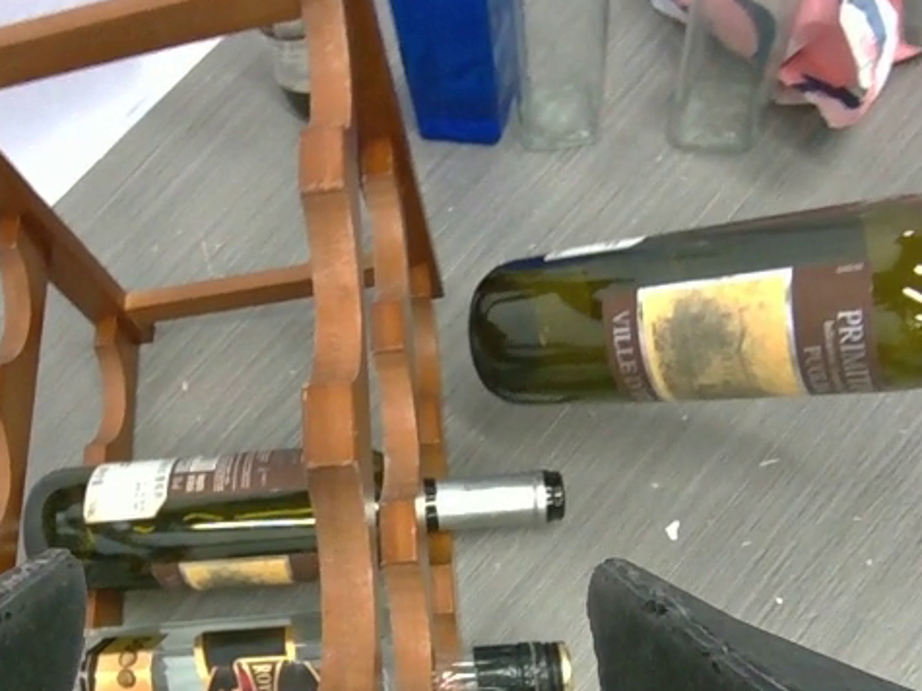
Turning the image 90 degrees clockwise, in which half would the wine bottle seen at (195, 688) land, top or bottom? -> top
Trimming one side off the image so that the wine bottle seen at (195, 688) is cut out, which side goes, the right or left? -> left
